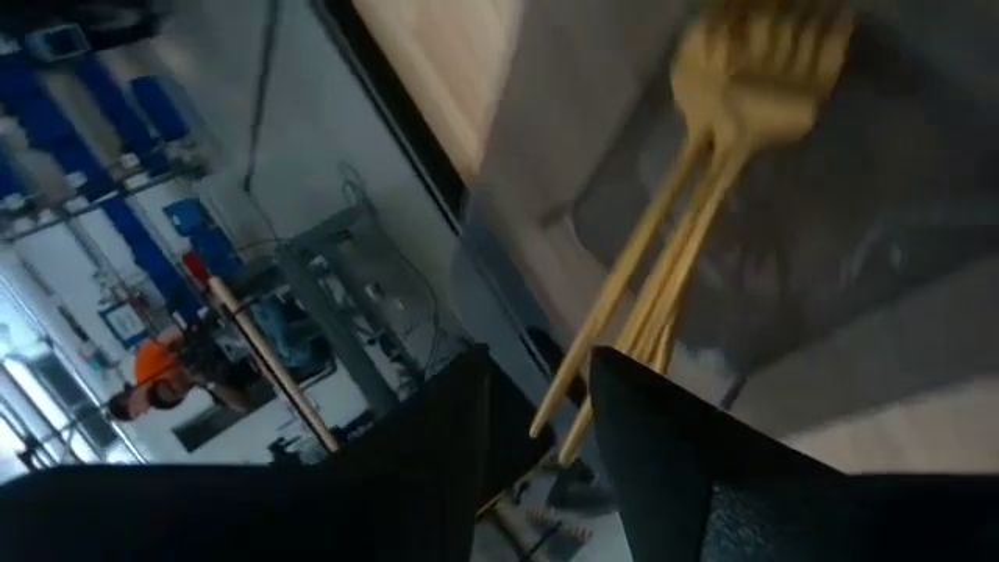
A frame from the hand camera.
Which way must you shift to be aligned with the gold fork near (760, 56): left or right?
Right, no doubt.
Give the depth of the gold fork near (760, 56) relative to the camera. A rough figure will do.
0.13 meters, roughly.
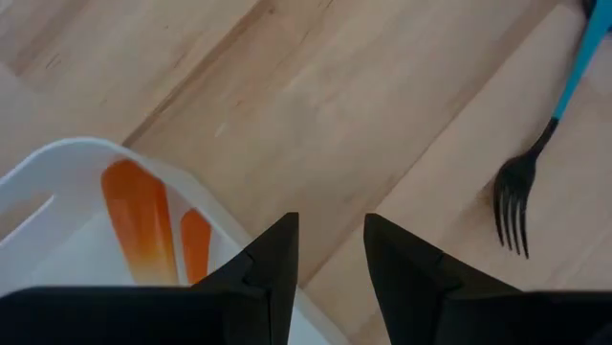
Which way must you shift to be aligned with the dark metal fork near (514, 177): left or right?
Right, no doubt.
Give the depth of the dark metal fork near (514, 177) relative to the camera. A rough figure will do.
0.21 meters, roughly.
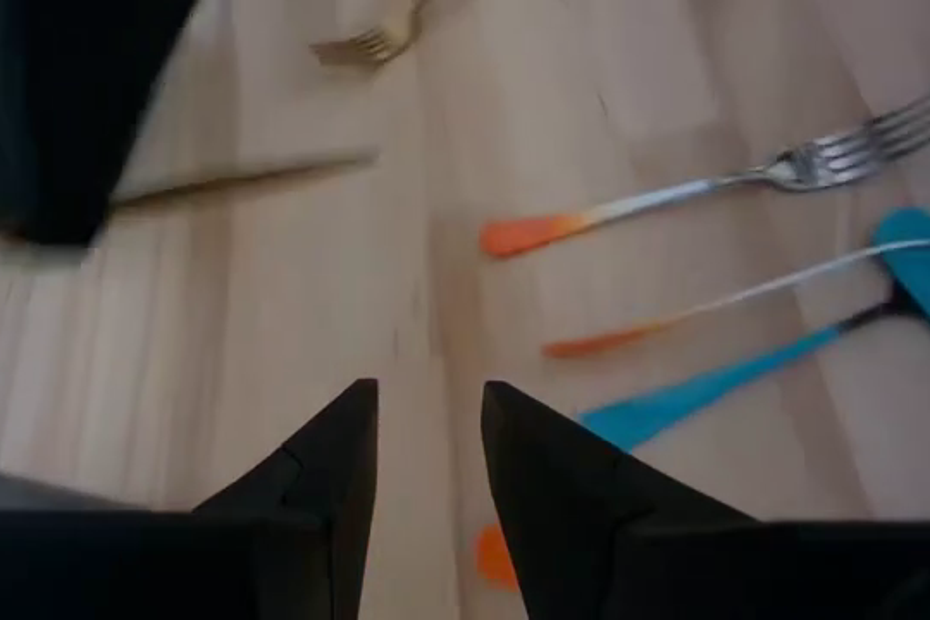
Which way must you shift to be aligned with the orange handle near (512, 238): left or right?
Right, no doubt.
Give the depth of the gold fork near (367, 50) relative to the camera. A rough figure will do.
0.32 meters, roughly.
